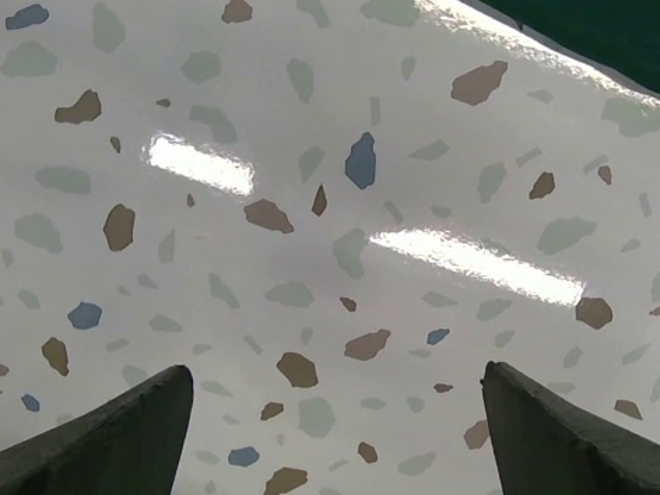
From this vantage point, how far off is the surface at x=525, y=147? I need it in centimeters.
~21.2 centimeters
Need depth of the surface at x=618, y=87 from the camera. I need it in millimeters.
~203 millimeters
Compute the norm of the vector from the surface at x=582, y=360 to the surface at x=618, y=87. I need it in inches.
~4.7 inches
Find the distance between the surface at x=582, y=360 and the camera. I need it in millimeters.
~241 millimeters
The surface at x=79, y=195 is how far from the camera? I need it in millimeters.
~227 millimeters
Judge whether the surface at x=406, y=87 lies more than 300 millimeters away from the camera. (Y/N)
N
